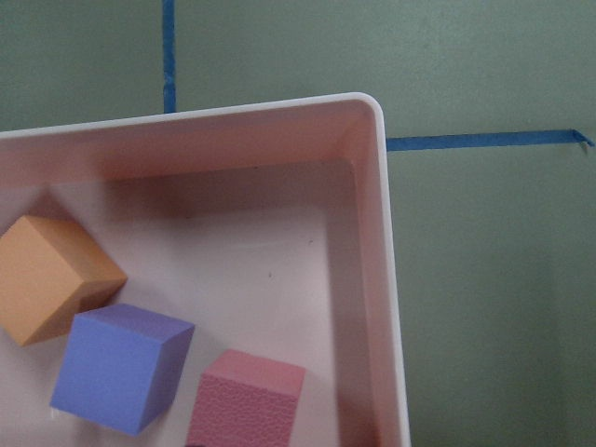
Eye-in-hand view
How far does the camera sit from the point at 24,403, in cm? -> 33.6 cm
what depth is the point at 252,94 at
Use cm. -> 34.3 cm
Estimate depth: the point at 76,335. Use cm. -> 27.5 cm
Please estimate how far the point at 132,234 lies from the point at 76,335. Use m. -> 0.091 m
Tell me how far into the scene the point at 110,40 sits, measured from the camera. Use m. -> 0.357 m
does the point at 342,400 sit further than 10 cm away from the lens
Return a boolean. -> true
